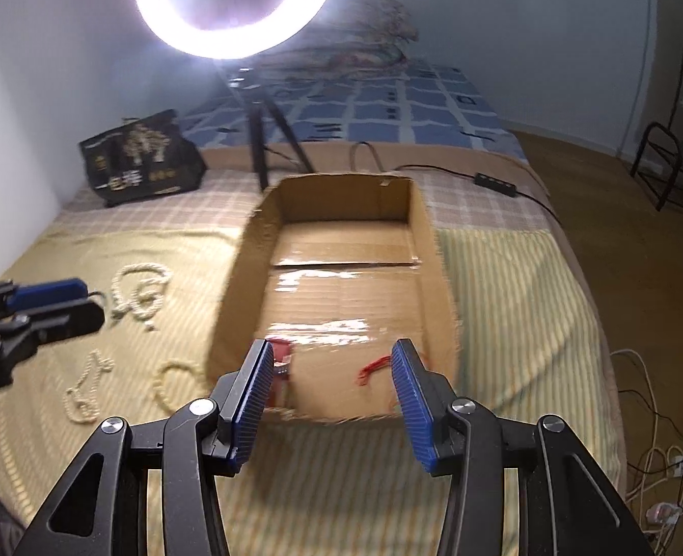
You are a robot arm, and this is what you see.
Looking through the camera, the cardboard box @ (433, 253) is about 10.6 inches away.
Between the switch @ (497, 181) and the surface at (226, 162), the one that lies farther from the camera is the surface at (226, 162).
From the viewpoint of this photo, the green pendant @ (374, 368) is 9.8 inches away.
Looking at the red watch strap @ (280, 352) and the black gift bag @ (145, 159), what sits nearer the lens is the red watch strap.
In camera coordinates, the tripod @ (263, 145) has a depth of 15.3 inches.
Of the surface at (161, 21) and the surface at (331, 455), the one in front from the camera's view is the surface at (331, 455).
